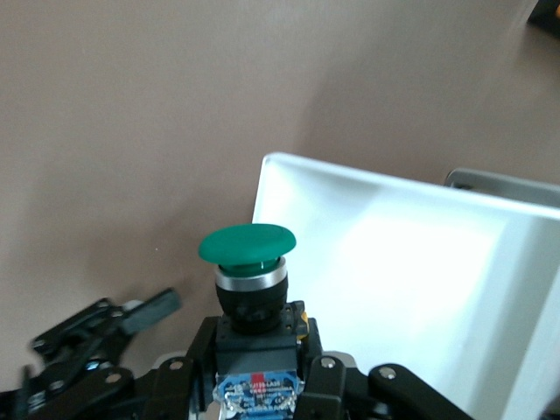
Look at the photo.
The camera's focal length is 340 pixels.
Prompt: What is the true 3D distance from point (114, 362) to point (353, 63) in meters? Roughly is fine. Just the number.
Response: 0.32

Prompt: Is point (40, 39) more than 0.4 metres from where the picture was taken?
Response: No

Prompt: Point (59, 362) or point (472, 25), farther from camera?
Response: point (472, 25)

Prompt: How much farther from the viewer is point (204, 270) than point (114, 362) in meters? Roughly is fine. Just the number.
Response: 0.07

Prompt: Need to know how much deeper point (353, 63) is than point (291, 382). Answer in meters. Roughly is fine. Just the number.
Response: 0.16

